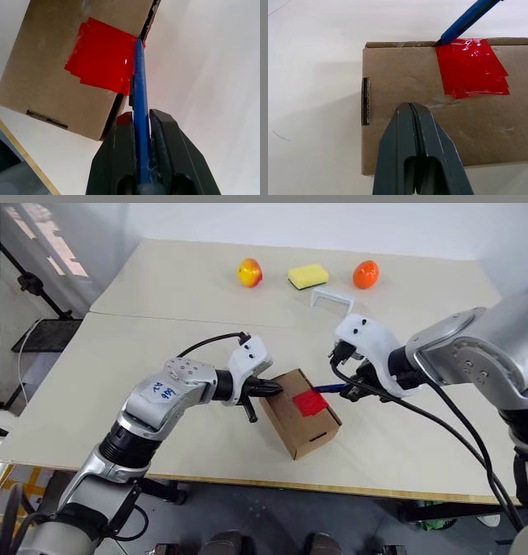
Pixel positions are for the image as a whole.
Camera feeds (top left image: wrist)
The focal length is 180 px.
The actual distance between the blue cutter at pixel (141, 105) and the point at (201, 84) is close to 144mm.
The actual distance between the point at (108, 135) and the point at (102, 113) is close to 43mm.
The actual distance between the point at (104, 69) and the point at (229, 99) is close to 162mm.
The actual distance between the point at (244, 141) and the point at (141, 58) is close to 174mm.
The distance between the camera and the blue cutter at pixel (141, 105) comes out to 87mm.
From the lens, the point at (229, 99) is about 209mm away.
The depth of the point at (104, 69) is 116mm.
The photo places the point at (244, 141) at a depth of 208mm.
